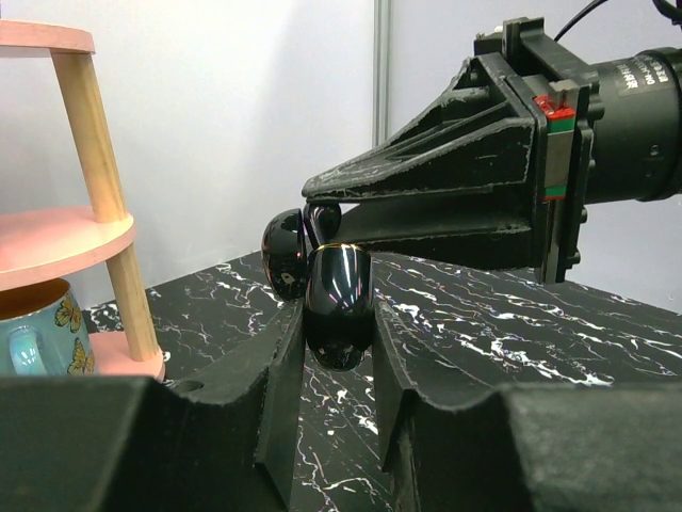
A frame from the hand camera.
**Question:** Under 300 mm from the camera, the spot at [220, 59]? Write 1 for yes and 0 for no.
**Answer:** 0

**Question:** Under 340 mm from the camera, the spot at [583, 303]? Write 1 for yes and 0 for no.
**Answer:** 0

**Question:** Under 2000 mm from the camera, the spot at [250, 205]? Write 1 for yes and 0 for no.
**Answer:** 1

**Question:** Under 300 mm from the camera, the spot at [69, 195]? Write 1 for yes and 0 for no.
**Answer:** 0

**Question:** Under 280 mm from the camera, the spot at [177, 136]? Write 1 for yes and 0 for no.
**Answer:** 0

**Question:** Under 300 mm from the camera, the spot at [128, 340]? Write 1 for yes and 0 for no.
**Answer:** 0

